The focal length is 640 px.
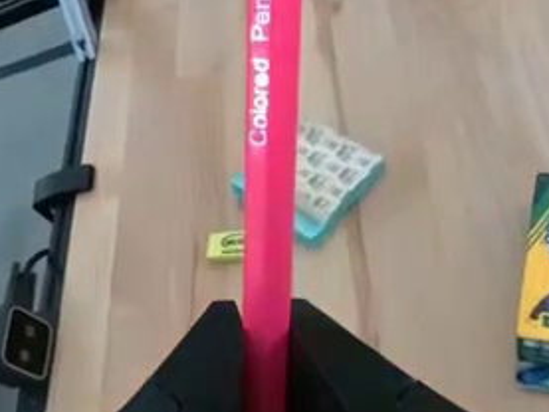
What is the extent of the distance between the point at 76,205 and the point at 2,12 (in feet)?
1.089

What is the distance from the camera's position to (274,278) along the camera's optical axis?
91 mm

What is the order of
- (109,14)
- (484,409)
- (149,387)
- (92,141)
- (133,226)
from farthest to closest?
(109,14)
(92,141)
(133,226)
(484,409)
(149,387)

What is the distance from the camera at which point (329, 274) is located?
41.3 centimetres

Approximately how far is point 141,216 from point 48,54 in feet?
6.075

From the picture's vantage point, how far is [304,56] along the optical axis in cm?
52.6

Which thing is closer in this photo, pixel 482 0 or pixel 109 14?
pixel 482 0

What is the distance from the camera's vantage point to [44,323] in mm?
446

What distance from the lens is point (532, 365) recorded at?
343mm

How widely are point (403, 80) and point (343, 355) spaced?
417 mm

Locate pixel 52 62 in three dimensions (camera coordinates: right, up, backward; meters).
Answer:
(-0.753, 0.487, -2.097)

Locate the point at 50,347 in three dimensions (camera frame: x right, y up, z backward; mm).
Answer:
(-162, -103, -445)

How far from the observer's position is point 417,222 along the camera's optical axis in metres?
0.414

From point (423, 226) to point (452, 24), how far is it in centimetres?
17.0

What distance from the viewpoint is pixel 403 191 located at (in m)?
0.428

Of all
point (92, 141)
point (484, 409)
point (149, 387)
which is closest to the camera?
point (149, 387)

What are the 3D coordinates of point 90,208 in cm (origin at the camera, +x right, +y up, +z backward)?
(-15.3, -0.2, -51.4)

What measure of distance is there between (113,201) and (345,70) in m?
0.209

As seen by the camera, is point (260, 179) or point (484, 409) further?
point (484, 409)

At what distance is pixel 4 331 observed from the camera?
411mm

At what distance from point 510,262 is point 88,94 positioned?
401 millimetres

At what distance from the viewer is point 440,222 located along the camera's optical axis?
0.408 m

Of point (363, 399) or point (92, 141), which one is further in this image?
point (92, 141)
